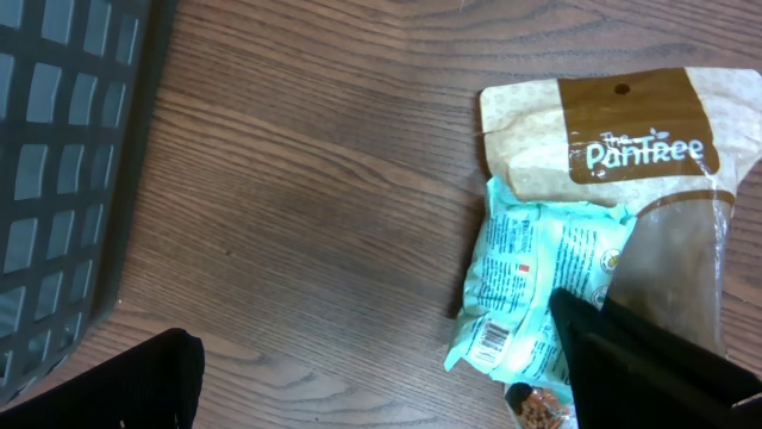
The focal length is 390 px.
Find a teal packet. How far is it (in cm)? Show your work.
Location: (549, 243)
Edge pixels: (518, 381), (561, 203)
Apparent span = sqrt((561 - 518)^2 + (381 - 203)^2) = 183 px
Actual span: about 10.5 cm
Depth = focal length * actual span / apparent span = 390 * 10.5 / 183 = 22.4 cm
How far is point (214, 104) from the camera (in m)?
0.26
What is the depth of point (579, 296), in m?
0.21
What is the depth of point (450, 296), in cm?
26.4
